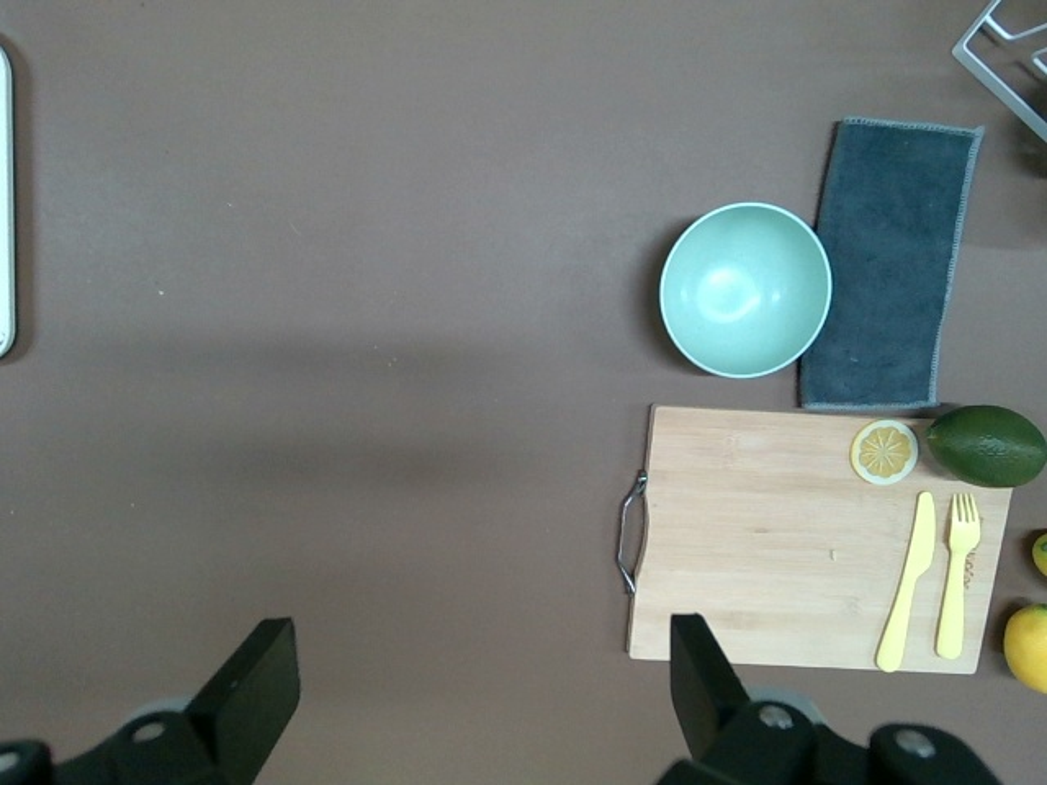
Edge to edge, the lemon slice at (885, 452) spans 6 centimeters.
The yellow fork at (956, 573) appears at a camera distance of 57 centimeters.
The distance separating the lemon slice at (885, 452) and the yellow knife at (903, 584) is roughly 13 centimeters.
